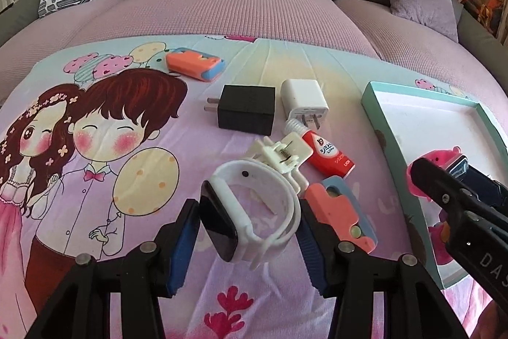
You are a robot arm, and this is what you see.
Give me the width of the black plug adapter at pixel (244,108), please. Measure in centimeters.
About 4.4 centimeters.
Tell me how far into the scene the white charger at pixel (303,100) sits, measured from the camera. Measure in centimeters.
Estimated at 21.2 centimeters.
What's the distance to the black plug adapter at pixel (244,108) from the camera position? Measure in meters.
Looks like 0.196 meters.
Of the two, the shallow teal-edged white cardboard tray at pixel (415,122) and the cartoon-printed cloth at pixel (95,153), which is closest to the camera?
The cartoon-printed cloth is nearer.
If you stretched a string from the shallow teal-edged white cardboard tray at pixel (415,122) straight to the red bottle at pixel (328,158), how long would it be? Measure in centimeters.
I'd say 16.7 centimeters.
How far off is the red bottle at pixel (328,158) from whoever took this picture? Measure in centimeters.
The camera is 18.1 centimeters from the red bottle at pixel (328,158).
